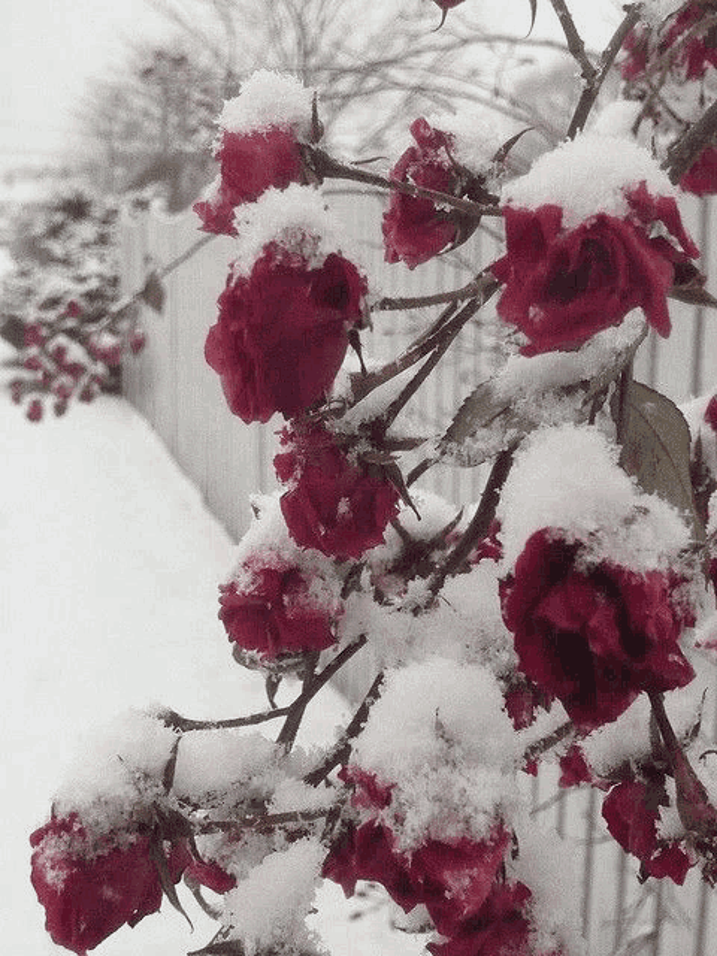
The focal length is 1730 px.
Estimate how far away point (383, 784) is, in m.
0.507
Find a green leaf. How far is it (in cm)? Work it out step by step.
Pixel: (520, 413)
Endpoints: (439, 448), (646, 333)
Size in pixels = sqrt((646 - 439)^2 + (448 - 333)^2) = 237 px
True size: about 7.6 cm
Depth = focal length * true size / size in pixels = 1730 * 7.6 / 237 = 55.5 cm
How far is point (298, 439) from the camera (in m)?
0.598
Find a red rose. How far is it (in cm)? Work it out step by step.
Pixel: (589, 271)
Endpoints: (501, 296), (690, 241)
Size in pixels = sqrt((690 - 501)^2 + (296 - 241)^2) = 197 px
True size: about 5.4 cm
Depth = focal length * true size / size in pixels = 1730 * 5.4 / 197 = 47.4 cm
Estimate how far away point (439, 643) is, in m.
0.598
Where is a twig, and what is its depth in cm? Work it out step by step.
Pixel: (398, 185)
Endpoints: (306, 159), (502, 214)
Size in pixels = sqrt((502 - 306)^2 + (214 - 159)^2) = 204 px
True size: about 6.8 cm
Depth = focal length * true size / size in pixels = 1730 * 6.8 / 204 = 57.7 cm
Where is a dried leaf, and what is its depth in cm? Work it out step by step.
Pixel: (659, 450)
Endpoints: (632, 381), (696, 539)
Size in pixels = sqrt((696 - 632)^2 + (539 - 381)^2) = 170 px
True size: about 5.7 cm
Depth = focal length * true size / size in pixels = 1730 * 5.7 / 170 = 58.0 cm
